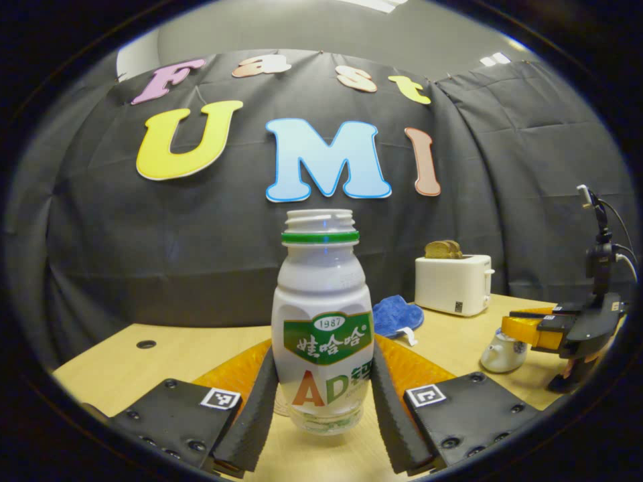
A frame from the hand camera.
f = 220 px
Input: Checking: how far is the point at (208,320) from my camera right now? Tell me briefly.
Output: The camera is 511mm from the point at (208,320).
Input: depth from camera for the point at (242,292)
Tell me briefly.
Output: Roughly 535mm from the viewpoint.
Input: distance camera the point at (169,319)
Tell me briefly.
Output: 477mm from the camera.
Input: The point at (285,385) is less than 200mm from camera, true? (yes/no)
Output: Yes
